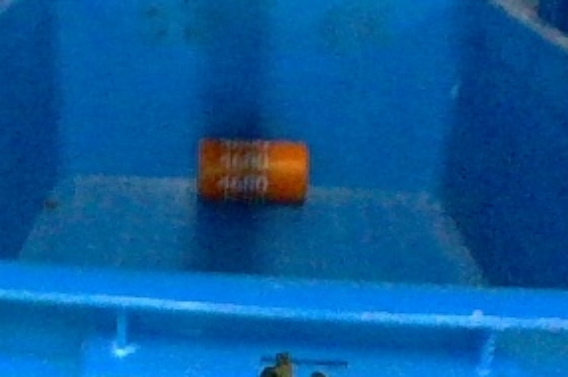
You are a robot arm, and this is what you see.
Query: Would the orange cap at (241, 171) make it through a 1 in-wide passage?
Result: nope
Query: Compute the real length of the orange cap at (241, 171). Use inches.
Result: Roughly 3.0 in at its longest.
